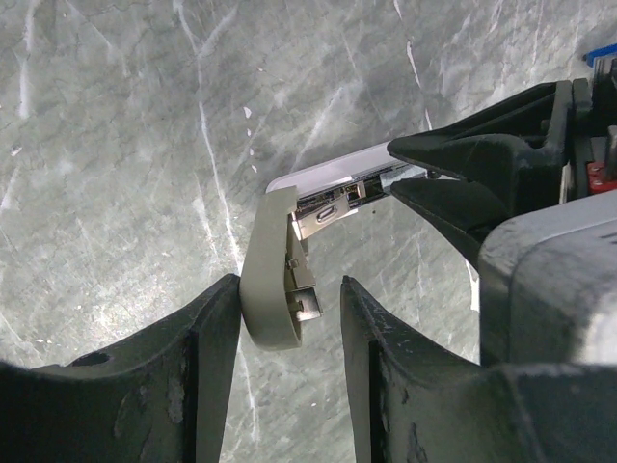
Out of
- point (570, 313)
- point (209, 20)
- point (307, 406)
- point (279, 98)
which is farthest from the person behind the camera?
point (307, 406)

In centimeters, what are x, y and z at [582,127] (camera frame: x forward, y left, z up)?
(13.4, -8.9, 3.4)

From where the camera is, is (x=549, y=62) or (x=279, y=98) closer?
(x=279, y=98)

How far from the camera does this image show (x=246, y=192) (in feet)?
0.764

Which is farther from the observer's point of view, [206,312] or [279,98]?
[279,98]

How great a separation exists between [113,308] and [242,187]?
0.098 m

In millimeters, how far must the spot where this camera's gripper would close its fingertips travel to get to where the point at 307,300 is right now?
9

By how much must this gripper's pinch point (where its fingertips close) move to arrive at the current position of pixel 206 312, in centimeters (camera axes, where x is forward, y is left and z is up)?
(-4.6, 1.9, -0.2)

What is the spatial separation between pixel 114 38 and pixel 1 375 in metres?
0.192

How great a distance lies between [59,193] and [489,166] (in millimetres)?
191

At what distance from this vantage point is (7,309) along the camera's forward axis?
8.23 inches

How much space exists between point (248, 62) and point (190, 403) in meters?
0.177

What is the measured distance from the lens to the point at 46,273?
8.27 inches

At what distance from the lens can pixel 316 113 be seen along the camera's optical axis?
0.232 m

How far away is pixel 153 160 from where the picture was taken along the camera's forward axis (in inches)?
8.29

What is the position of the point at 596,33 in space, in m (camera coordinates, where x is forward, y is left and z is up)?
(0.282, -0.196, 0.135)

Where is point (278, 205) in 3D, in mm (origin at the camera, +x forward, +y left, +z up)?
(186, 14, 11)

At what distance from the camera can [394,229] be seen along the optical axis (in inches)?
10.89

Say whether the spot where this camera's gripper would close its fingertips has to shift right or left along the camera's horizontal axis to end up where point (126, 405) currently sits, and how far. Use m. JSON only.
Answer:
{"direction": "left", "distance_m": 0.017}

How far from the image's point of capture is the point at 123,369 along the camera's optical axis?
0.214 feet

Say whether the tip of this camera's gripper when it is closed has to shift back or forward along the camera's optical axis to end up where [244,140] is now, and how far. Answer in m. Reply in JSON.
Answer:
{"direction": "forward", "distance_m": 0.074}

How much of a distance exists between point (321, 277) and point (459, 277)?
0.372ft

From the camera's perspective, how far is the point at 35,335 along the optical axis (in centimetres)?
21.8

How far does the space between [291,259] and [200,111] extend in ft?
0.332

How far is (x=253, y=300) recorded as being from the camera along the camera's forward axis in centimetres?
13.6

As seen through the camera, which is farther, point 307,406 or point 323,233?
point 307,406

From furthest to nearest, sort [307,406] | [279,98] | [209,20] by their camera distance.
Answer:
[307,406]
[279,98]
[209,20]
